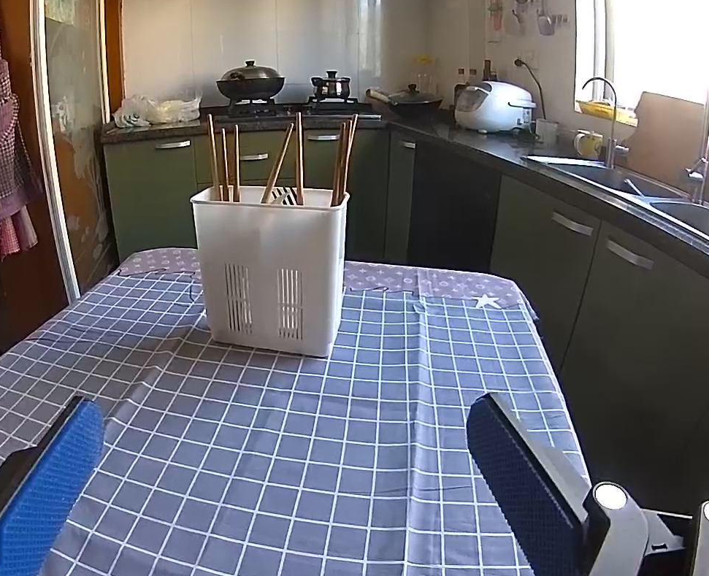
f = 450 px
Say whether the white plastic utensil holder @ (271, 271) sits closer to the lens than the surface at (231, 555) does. Nope
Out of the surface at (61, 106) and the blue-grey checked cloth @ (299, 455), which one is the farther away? The surface at (61, 106)
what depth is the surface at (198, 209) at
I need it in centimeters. 39.4 cm
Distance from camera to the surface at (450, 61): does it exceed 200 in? Nope
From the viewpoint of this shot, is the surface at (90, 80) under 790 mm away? Nope
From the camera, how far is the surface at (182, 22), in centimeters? 192.0 cm
